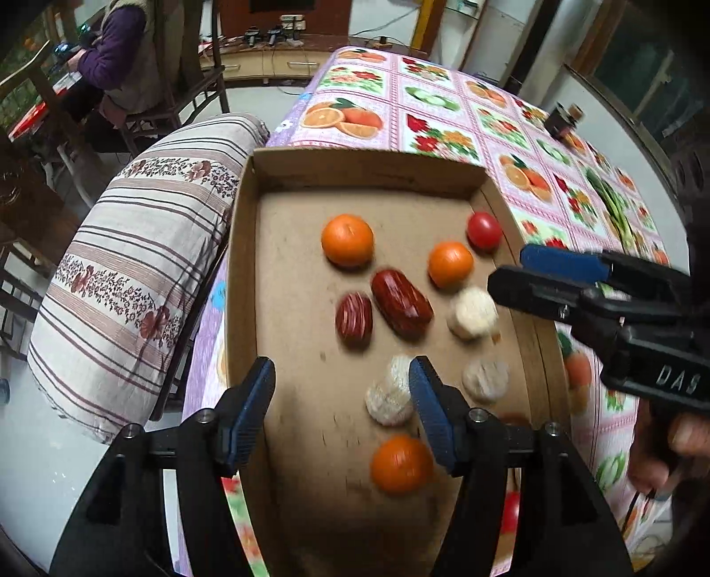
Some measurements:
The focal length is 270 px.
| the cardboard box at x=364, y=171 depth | 20.0 cm. |
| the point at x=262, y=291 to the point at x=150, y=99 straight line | 111.4 cm. |
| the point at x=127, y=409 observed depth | 29.3 cm. |
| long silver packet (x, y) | Not in frame. |
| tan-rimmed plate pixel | Not in view. |
